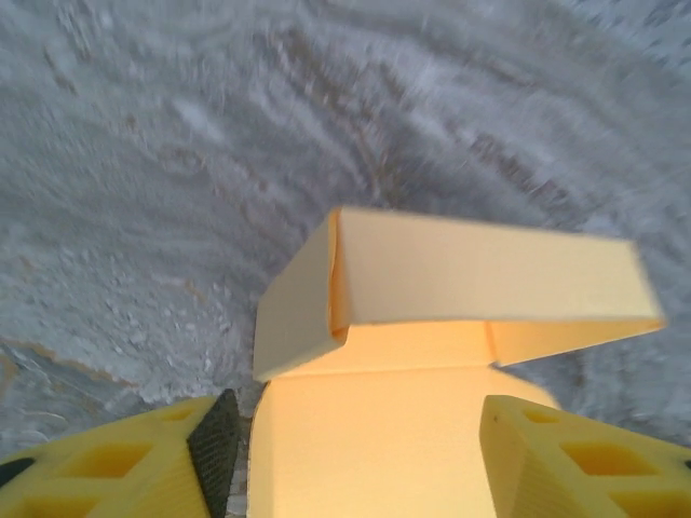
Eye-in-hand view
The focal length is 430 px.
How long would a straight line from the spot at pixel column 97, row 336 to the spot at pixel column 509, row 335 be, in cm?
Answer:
22.1 centimetres.
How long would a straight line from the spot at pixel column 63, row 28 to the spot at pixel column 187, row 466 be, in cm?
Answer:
24.3 centimetres.
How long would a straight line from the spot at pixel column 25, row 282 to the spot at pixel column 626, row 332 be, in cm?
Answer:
26.7 centimetres.
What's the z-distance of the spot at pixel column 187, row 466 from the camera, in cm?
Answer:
6.8 centimetres.
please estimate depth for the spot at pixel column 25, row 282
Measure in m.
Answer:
0.180 metres.
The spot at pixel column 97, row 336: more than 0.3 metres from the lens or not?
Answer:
No.
